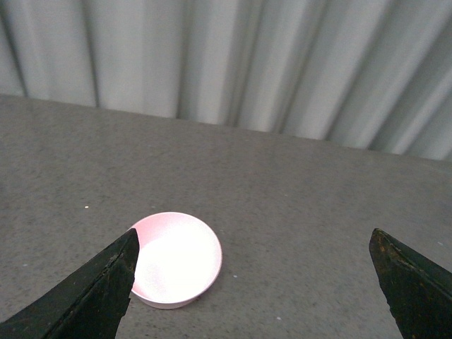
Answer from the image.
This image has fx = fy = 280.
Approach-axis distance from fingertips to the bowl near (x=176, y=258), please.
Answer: I'd say 196 mm.
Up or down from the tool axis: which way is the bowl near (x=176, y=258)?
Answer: It's down in the gripper's frame.
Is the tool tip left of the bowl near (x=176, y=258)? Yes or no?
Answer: No
